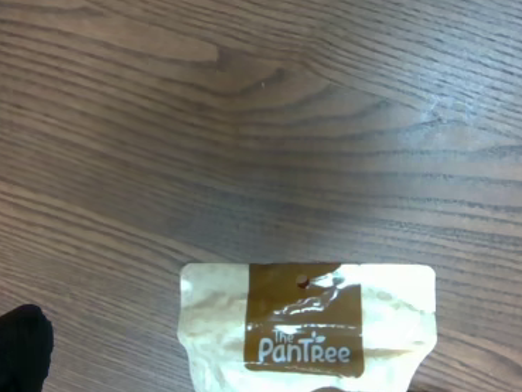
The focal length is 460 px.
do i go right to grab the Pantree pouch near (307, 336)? Yes.
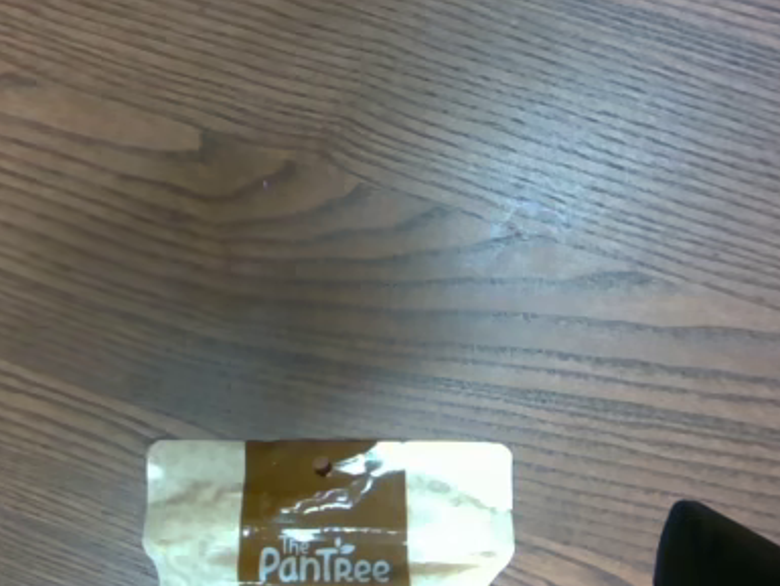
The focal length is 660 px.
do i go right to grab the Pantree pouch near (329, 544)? Yes.
